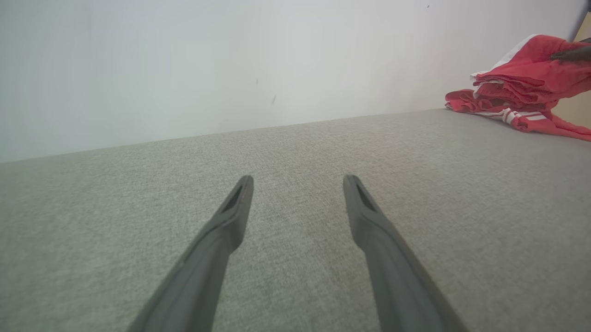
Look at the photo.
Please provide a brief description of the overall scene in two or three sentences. The photo shows a broad, mostly empty grey surface with a plain pale wall behind it. A crumpled heap of red and white material lies towards the right edge, with a dark object partly visible beside it. Two grey gripper fingers reach in from the bottom of the view.
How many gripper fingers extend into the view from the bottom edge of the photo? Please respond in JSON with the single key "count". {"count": 2}
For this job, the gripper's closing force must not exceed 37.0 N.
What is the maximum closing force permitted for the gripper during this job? The maximum permitted closing force is 37.0 N.
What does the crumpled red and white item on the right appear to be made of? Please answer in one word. Fabric
How far away does point <204, 243> sit from the point where this was shot? Roughly is fine. The depth at point <204, 243> is 7 cm.
